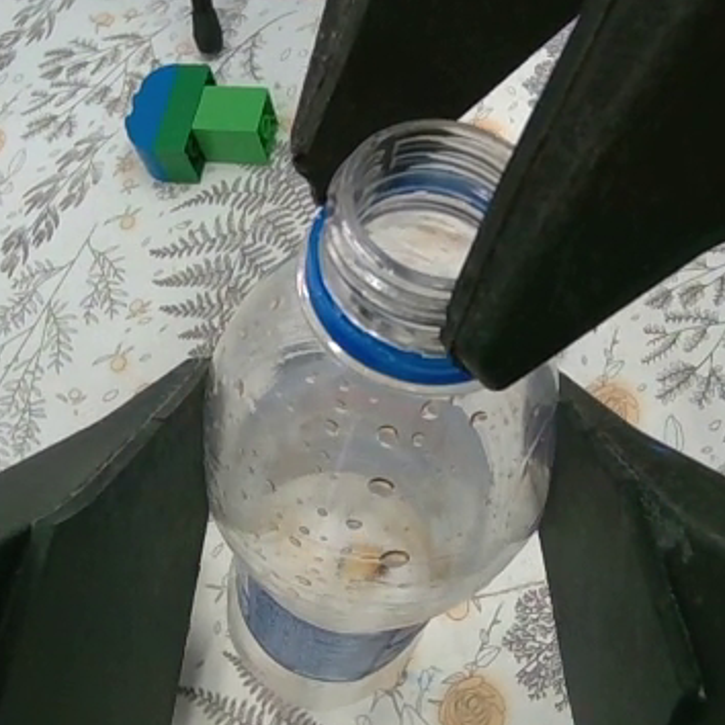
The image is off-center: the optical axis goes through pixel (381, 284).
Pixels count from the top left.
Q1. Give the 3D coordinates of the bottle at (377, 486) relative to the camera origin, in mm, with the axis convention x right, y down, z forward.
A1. (0, 28, 110)

